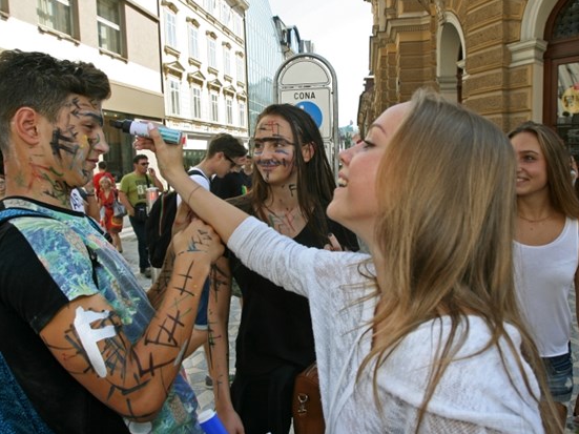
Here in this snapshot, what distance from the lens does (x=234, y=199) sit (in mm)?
2256

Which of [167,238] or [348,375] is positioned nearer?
[348,375]

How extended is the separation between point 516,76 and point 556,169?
6.41 metres

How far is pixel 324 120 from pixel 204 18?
27581 millimetres

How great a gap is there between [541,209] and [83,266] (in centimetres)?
202

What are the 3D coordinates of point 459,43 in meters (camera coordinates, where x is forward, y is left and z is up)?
(11.04, -4.22, 4.30)

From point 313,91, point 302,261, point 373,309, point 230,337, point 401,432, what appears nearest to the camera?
point 401,432

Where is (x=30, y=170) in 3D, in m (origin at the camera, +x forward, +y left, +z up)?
(1.21, 0.72, 0.13)

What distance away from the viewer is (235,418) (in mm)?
1743

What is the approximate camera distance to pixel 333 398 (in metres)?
1.08

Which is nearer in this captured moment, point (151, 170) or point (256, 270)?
point (256, 270)

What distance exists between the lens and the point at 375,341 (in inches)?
40.0

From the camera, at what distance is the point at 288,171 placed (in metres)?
2.14

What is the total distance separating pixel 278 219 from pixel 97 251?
1.07 metres

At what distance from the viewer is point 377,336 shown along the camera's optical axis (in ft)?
3.30

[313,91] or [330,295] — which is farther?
[313,91]

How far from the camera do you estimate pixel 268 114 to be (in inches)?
87.1

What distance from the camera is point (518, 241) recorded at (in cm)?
210

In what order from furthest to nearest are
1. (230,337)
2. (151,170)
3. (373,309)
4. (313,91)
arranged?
(151,170)
(313,91)
(230,337)
(373,309)

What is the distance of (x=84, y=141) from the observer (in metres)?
1.28

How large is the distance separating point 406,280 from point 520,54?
8.03 metres

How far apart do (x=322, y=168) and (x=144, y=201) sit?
588 centimetres

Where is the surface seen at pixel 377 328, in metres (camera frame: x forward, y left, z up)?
(1.03, -0.20, -0.26)
